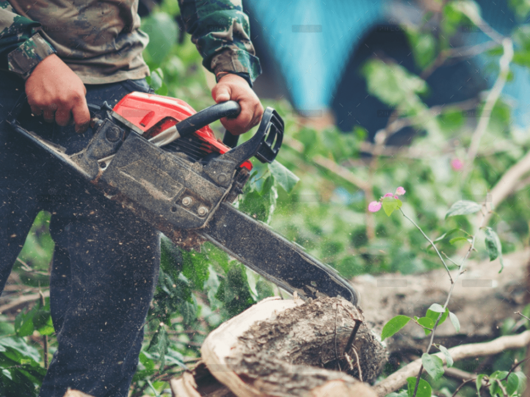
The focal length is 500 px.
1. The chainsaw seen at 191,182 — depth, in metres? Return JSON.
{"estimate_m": 1.079}
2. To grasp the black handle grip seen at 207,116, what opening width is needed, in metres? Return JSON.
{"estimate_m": 0.031}
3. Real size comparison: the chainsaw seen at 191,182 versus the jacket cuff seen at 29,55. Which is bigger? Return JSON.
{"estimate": "chainsaw"}
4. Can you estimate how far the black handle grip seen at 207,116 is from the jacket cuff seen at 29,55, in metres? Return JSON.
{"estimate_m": 0.377}
